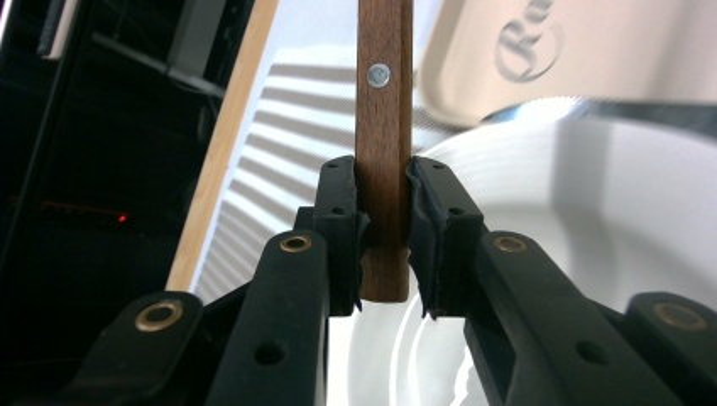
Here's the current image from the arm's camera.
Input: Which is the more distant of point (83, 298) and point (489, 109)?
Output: point (83, 298)
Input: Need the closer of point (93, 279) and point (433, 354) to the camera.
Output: point (433, 354)
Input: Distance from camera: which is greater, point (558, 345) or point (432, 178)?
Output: point (432, 178)
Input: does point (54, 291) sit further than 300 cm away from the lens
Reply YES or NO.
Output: NO
